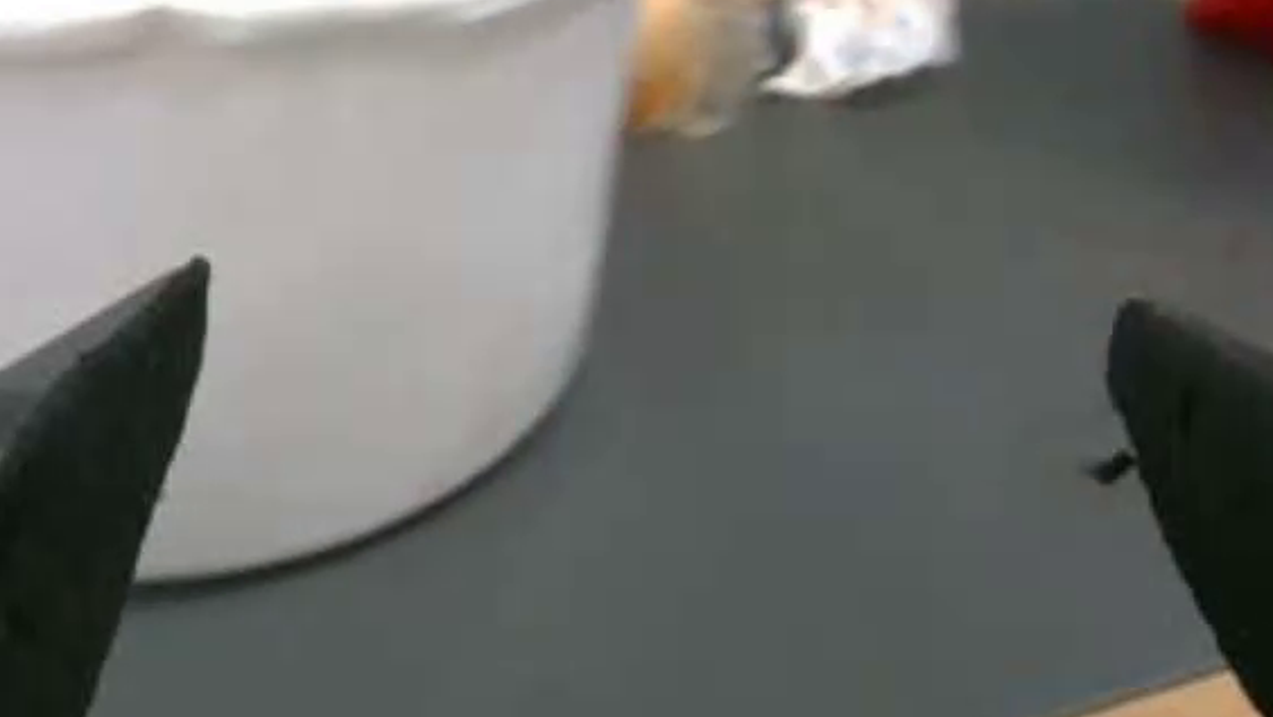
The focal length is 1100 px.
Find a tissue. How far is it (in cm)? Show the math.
Position in the image: (867, 3)
Edges: (792, 14), (955, 19)
Apparent span = √((955 − 792)² + (19 − 14)²) = 163 px
Actual span ≈ 6.8 cm
Distance = focal length × actual span ÷ apparent span = 1100 × 6.8 ÷ 163 = 45.9 cm
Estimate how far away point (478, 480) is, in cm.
24.9
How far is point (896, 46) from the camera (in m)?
0.439
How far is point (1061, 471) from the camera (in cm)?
25.2
